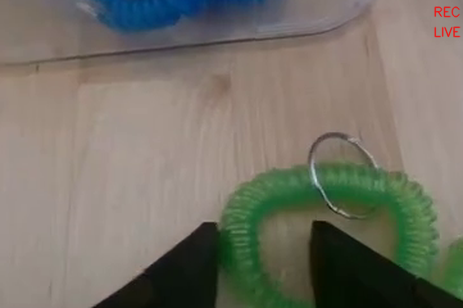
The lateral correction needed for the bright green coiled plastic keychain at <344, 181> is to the right.
